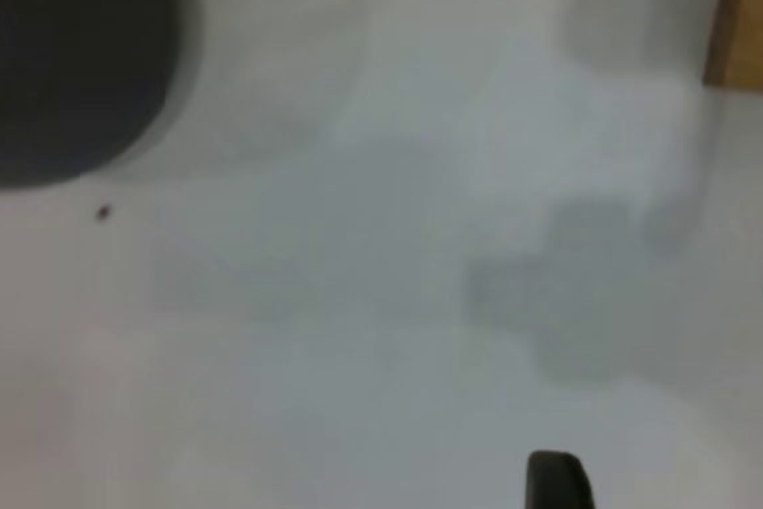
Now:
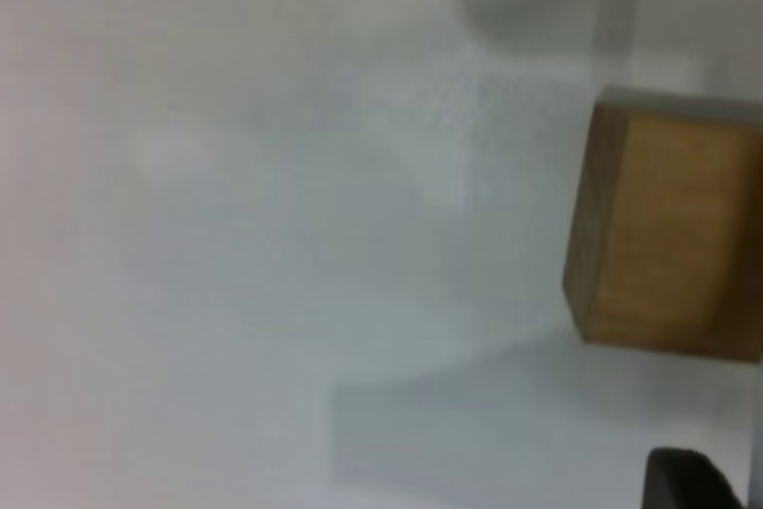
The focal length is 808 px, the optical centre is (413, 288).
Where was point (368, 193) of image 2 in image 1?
[571, 52]
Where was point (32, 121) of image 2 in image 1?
[364, 6]
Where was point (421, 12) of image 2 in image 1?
out of view
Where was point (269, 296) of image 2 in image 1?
[500, 122]
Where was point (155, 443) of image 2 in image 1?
[415, 223]
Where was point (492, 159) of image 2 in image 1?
[653, 29]
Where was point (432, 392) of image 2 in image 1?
[602, 189]
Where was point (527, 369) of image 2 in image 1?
[668, 174]
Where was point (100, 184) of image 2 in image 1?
[401, 47]
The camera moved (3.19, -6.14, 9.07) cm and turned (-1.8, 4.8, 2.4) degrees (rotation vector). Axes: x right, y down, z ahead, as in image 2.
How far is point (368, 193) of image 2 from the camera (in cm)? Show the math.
In image 1: (571, 52)
Lens distortion: small
Without the rotation = (571, 52) rotated by (1.8, -4.8, -2.4) degrees = (492, 22)
Parallax in y = 22 - 193 = -171 px
Pixels from centre = 22 - 288 = -266 px
Depth = (focal length * move down - pixels from centre * move ahead) / parallax = (808 * (-6.14) - (-266) * 9.07) / (-171) = (-4961.12 - (-2412.62)) / (-171) = -2548.5 / (-171) = 14.9 cm
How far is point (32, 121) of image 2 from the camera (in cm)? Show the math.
In image 1: (364, 6)
Lens distortion: small
Without the rotation = (364, 6) rotated by (1.8, -4.8, -2.4) degrees = (282, -22)
Parallax in x = 282 - 32 = 250 px
Pixels from centre = 282 - 413 = -131 px
Depth = (focal length * move right - pixels from centre * move ahead) / parallax = (808 * 3.19 - (-131) * 9.07) / 250 = (2577.52 - (-1188.17)) / 250 = 3765.69 / 250 = 15.1 cm
